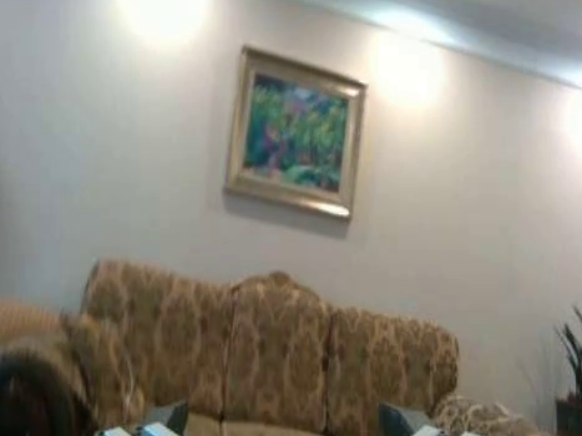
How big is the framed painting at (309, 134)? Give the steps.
Physical size ≈ 76.3 cm
Edge pixels: (234, 124), (360, 141)
Size in the image = √((360 − 234)² + (141 − 124)²) = 127 px
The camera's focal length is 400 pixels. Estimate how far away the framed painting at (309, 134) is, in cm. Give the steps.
Depth = focal length × physical size ÷ size in the image = 400 × 76.3 ÷ 127 = 240.3 cm
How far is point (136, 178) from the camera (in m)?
2.270
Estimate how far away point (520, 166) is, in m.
2.618
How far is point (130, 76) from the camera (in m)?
2.284
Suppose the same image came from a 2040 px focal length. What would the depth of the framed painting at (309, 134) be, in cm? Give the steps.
Depth = focal length × physical size ÷ size in the image = 2040 × 76.3 ÷ 127 = 1225.6 cm
